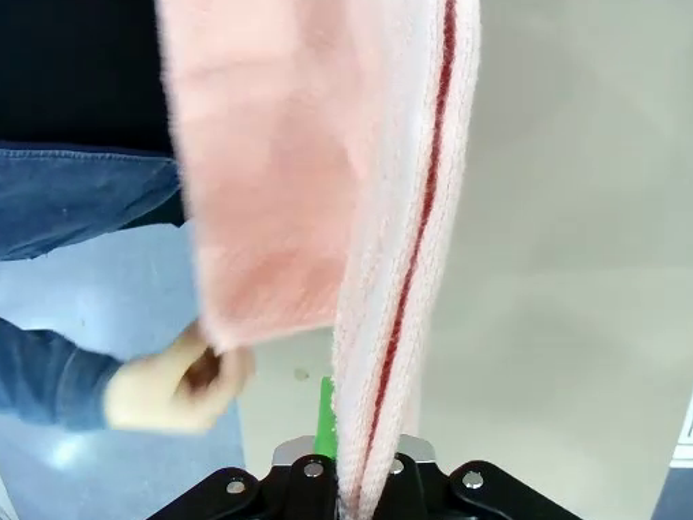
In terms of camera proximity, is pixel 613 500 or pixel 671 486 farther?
pixel 671 486

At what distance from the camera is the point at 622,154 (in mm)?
456

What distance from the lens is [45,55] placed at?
13.11 inches

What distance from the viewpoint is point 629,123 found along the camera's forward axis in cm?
44.6

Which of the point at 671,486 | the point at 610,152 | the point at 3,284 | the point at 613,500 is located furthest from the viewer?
the point at 3,284

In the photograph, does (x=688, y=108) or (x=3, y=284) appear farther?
(x=3, y=284)

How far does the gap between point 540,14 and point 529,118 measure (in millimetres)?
115

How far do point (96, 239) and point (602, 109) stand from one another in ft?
6.23

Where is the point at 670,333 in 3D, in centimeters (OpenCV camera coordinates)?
(36.9, 8.2, 47.6)

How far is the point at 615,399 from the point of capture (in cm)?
51.2

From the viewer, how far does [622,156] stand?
0.46 metres

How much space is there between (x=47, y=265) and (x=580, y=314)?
220.3 cm

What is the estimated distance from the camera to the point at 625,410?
1.672ft

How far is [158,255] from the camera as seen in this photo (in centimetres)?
175.3

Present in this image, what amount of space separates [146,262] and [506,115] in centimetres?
159.9

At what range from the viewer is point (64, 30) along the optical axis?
0.34 metres

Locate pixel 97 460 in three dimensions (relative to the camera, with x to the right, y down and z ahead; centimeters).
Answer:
(-130.0, 103.0, 220.1)
